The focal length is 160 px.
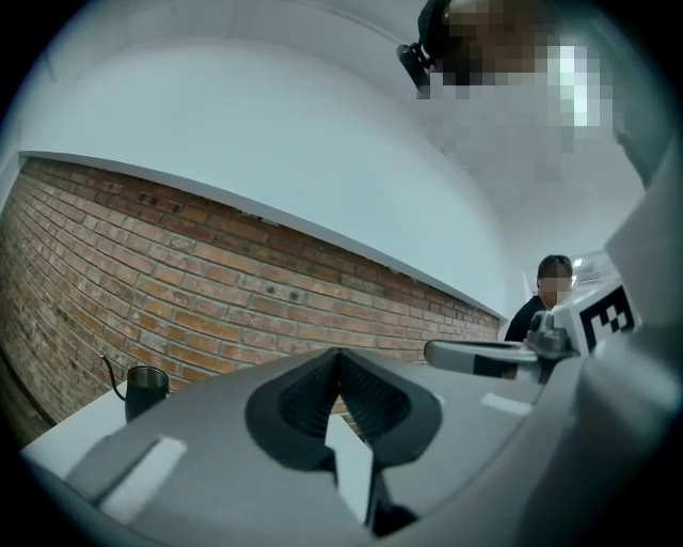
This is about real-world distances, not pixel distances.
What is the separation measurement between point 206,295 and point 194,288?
46 mm

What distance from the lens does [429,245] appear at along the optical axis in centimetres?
73.5

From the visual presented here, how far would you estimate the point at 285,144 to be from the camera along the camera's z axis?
47.9 cm

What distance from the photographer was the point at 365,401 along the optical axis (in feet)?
0.251

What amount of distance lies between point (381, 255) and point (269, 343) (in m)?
0.516

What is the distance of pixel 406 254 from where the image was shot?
2.104ft

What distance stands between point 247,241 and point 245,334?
31.4 centimetres

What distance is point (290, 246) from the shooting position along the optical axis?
58.1 centimetres

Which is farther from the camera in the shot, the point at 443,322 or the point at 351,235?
the point at 443,322

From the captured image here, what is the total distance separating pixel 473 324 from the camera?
3.775ft

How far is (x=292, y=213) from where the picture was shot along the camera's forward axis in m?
0.459

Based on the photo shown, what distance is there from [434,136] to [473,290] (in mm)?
1355

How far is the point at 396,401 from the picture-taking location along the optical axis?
5.7cm

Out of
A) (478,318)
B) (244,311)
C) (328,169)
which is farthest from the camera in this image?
(478,318)

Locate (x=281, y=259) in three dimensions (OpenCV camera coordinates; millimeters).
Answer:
(-212, -48, 559)

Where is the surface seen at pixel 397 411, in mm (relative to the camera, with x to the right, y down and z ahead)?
(25, 61, 55)

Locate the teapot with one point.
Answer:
(144, 390)

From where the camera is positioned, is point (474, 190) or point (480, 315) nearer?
point (480, 315)
